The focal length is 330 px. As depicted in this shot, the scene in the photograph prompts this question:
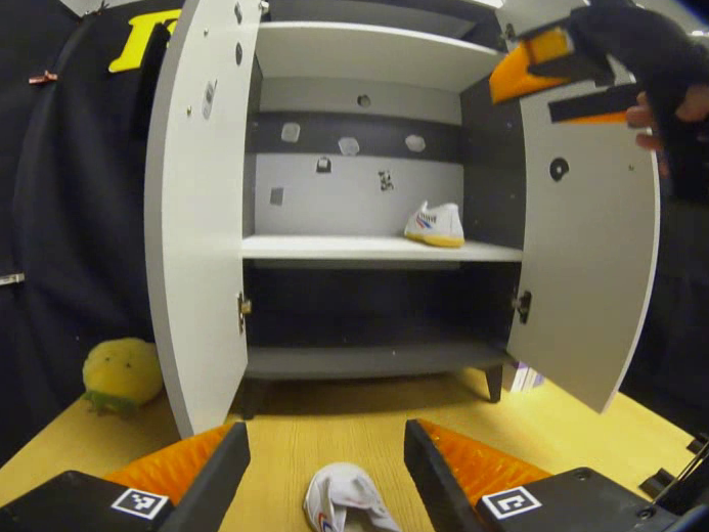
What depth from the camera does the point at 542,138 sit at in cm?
43.9

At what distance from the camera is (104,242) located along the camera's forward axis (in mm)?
709

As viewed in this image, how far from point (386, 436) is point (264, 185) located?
636 millimetres

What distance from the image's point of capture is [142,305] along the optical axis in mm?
782

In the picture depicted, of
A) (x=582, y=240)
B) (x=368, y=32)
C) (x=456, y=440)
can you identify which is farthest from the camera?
(x=368, y=32)

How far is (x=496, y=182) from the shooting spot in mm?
617

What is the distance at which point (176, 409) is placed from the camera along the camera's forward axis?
8.62 inches

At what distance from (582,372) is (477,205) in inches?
18.98

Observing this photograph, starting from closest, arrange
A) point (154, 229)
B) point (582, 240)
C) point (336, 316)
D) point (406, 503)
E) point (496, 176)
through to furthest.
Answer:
point (154, 229), point (406, 503), point (582, 240), point (496, 176), point (336, 316)

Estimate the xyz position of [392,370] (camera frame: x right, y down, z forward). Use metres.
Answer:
(0.062, 0.187, 0.491)

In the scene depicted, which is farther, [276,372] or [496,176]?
[496,176]

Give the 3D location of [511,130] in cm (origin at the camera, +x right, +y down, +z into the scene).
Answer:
(31.2, -29.9, 53.9)

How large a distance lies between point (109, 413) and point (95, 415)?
0.105 ft

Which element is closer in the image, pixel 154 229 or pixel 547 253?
pixel 154 229

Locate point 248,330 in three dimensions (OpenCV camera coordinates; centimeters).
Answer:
(-21.0, 14.7, 61.2)

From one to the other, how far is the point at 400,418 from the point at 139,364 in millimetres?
508

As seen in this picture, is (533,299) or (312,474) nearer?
(312,474)

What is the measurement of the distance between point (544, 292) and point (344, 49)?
61.4cm

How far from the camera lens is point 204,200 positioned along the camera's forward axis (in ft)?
0.909

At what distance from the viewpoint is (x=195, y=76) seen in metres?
0.210

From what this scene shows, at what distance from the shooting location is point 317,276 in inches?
29.97

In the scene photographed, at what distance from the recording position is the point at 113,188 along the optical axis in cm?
69.9

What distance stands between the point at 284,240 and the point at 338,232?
0.219 metres
